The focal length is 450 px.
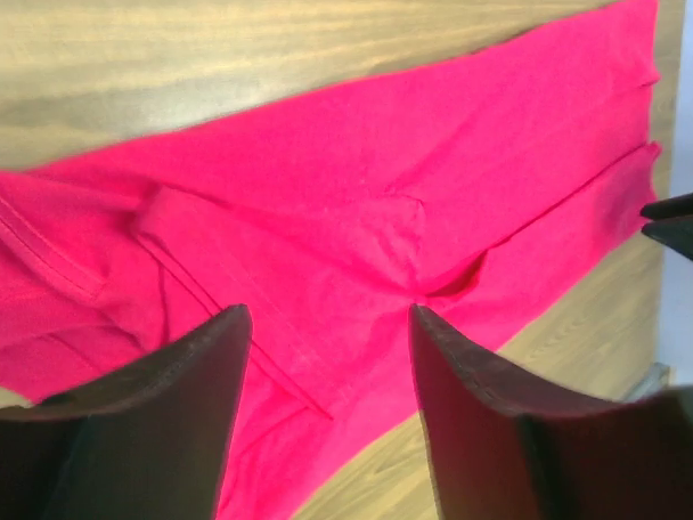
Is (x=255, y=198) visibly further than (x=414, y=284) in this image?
No

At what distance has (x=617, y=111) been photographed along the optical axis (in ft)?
1.582

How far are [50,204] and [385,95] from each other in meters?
0.196

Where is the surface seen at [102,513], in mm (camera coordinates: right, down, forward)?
(-36, 37, 64)

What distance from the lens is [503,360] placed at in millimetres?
95

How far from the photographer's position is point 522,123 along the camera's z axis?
1.243 feet

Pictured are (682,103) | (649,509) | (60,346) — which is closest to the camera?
(649,509)

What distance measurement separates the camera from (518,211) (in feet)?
1.313

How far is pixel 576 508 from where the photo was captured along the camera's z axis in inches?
1.94

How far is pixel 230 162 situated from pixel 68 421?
185 millimetres

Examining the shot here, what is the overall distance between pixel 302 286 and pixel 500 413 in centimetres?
20.8

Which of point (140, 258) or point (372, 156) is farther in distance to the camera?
point (372, 156)

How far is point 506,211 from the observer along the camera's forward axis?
1.281 feet

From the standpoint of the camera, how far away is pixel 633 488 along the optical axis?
0.131 feet

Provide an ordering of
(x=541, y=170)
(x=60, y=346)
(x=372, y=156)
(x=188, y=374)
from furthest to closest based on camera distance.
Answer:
(x=541, y=170) > (x=372, y=156) > (x=60, y=346) > (x=188, y=374)

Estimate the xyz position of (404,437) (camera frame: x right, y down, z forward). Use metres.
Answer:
(0.047, 0.144, 0.360)

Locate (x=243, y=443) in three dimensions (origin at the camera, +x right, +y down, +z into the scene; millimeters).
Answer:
(-59, 104, 251)

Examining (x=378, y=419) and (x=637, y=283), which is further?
(x=637, y=283)

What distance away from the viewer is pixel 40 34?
17.8 centimetres

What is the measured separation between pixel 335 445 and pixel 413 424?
9.7 centimetres

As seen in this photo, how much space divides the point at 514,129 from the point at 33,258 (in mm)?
349

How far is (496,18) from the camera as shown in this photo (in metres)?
0.345

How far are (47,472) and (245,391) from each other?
0.668 feet
